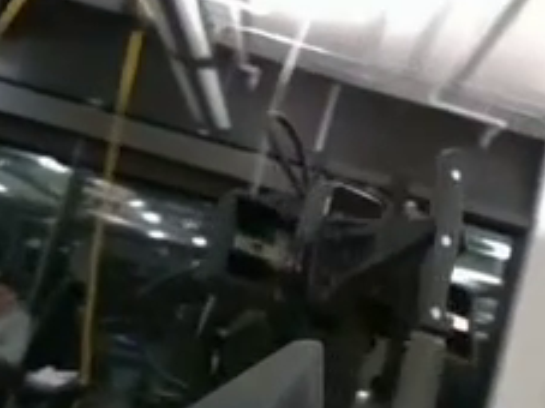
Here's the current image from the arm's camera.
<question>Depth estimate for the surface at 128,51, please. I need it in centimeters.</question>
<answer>532 cm.</answer>
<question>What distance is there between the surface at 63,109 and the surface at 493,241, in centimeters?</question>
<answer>292 cm.</answer>
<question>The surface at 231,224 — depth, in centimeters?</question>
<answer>45 cm.</answer>
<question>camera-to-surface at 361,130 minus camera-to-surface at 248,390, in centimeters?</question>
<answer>521 cm.</answer>
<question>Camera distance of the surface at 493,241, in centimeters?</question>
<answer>525 cm.</answer>
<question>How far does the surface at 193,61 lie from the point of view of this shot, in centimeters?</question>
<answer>349 cm.</answer>
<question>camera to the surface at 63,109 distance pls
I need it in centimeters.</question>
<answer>524 cm.</answer>
